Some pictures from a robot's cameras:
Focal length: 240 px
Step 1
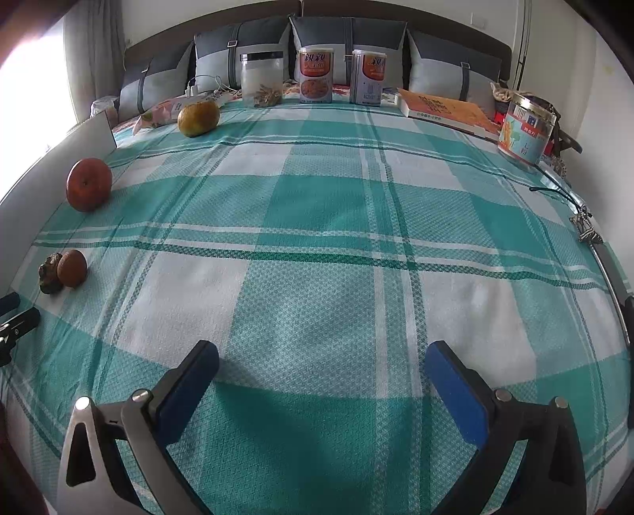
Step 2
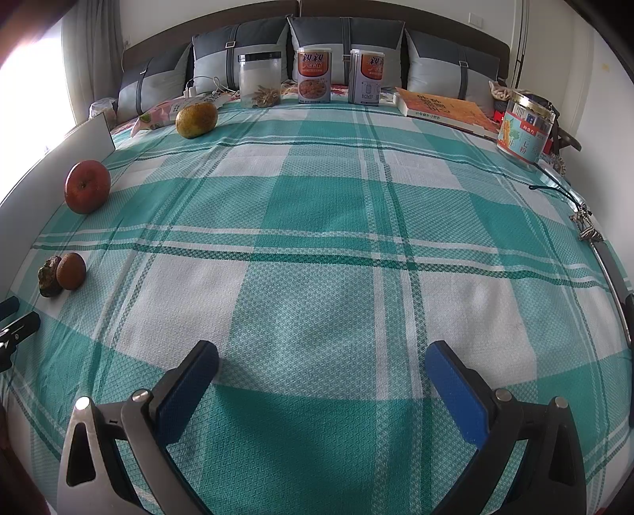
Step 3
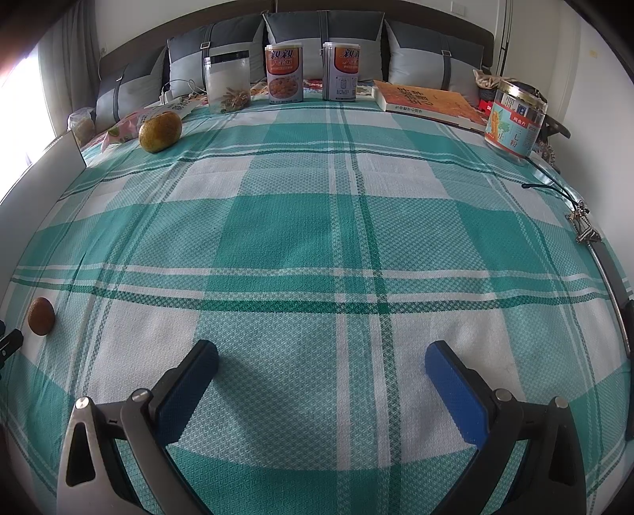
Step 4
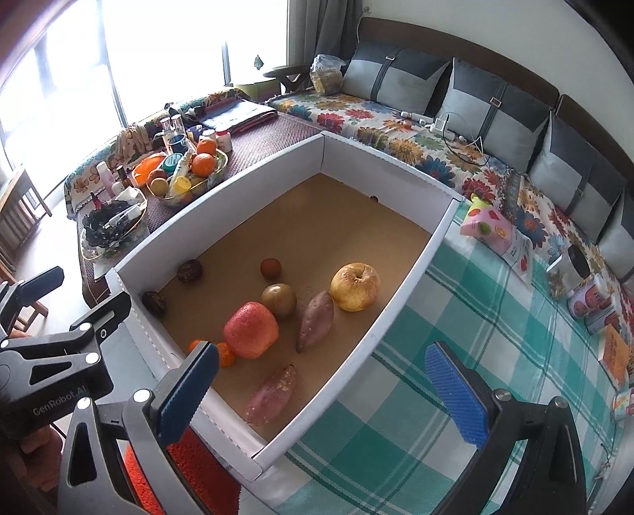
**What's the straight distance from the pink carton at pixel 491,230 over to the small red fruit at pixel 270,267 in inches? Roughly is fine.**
Approx. 17 inches

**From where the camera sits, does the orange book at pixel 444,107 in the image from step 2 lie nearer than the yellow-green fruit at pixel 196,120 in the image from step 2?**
No

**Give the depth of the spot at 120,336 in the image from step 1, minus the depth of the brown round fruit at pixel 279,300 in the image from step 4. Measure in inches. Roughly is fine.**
-8 inches

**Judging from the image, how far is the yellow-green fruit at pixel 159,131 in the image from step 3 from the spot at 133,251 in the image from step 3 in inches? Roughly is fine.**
Approx. 8 inches

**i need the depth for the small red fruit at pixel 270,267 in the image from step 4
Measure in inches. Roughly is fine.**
Approx. 14 inches

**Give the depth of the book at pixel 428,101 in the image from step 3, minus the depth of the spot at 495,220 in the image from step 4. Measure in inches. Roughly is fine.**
-3 inches

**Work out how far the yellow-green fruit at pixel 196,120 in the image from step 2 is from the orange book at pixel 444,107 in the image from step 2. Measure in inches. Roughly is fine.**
Approx. 18 inches

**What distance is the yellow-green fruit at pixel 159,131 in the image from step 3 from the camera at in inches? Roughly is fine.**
Approx. 9 inches

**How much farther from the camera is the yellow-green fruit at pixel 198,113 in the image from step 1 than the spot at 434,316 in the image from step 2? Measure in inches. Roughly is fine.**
6 inches

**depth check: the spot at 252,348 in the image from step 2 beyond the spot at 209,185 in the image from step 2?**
No

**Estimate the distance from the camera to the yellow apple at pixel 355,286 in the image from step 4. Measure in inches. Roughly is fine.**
Approx. 12 inches

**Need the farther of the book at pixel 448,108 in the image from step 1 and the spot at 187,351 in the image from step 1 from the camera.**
The book at pixel 448,108 in the image from step 1

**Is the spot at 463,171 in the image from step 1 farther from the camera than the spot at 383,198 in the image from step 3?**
Yes

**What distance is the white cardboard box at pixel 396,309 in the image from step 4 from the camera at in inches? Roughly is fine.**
Approx. 9 inches

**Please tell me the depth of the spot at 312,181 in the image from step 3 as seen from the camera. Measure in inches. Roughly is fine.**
Approx. 8 inches

